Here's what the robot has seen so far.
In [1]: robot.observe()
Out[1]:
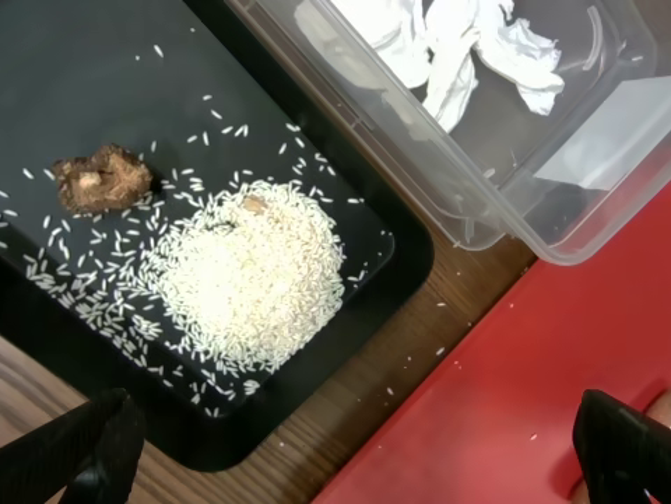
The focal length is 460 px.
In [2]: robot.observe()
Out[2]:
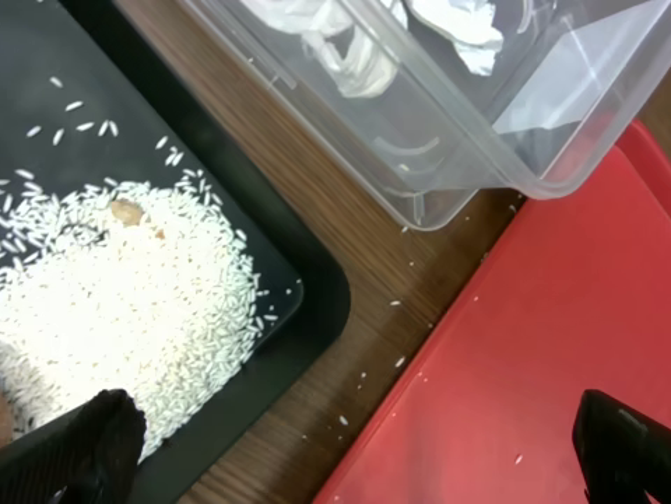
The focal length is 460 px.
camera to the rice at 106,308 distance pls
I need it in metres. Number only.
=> 0.202
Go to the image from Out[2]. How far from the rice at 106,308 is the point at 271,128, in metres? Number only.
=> 0.112
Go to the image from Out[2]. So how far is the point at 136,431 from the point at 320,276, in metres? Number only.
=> 0.143
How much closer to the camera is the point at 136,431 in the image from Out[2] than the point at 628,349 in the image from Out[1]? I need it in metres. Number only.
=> 0.241
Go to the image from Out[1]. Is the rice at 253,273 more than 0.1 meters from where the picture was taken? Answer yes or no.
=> Yes
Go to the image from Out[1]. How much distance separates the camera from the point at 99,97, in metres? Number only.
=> 0.243
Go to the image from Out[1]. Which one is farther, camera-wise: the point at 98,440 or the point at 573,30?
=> point at 573,30
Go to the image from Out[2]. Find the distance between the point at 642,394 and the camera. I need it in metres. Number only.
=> 0.318
